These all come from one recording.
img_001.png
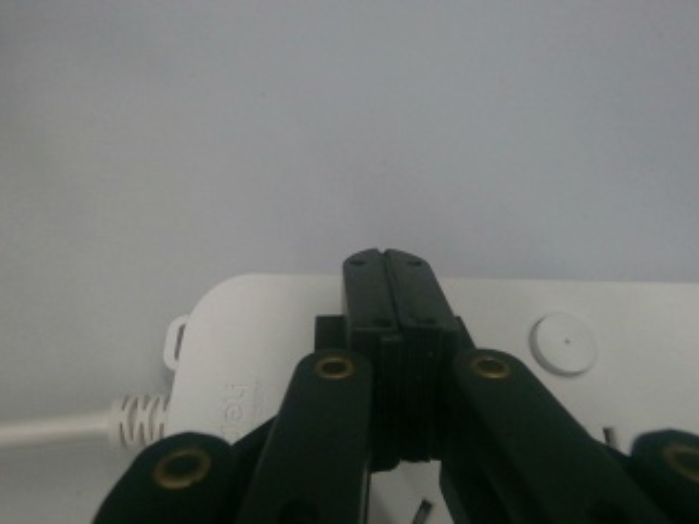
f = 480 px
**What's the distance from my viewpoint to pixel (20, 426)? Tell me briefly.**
Pixel (20, 426) sits about 10.3 cm away.

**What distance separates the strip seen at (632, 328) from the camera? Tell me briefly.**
The camera is 11.2 cm from the strip seen at (632, 328).

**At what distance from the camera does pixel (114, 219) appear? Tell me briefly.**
Somewhere near 15.3 cm.

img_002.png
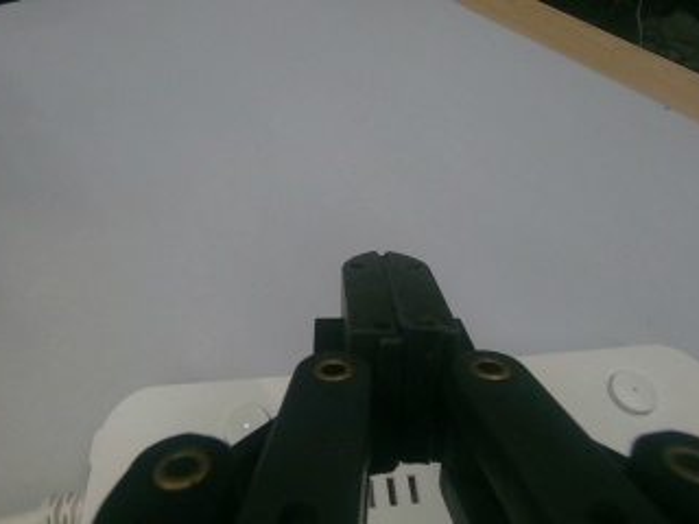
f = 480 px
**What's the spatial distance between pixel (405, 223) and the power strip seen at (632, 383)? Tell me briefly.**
That's roughly 11.9 cm.

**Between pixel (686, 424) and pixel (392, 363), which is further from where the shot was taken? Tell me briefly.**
Pixel (686, 424) is farther.

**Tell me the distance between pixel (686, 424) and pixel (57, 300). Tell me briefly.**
Estimated: 24.3 cm.

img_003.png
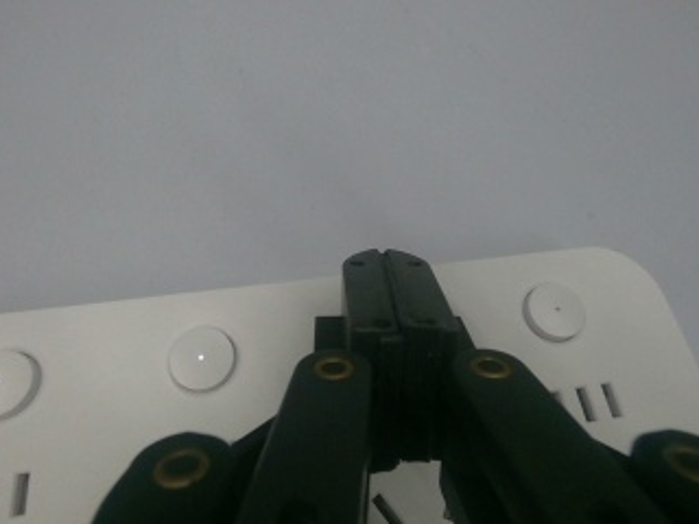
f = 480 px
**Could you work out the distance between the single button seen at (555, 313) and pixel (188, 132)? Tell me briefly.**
About 13.1 cm.

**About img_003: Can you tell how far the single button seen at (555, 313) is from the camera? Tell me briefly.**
Maybe 11.3 cm.

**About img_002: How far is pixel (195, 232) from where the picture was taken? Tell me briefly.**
Around 23.0 cm.

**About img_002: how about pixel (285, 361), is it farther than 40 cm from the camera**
no

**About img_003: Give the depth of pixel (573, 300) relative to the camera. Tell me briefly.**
Estimated at 11.5 cm.

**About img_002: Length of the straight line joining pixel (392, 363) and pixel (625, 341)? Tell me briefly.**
Looks like 17.0 cm.

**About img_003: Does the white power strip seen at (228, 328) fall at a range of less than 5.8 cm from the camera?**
no

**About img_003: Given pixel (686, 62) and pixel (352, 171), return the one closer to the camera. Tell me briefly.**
Pixel (352, 171) is in front.

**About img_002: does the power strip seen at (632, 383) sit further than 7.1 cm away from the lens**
yes

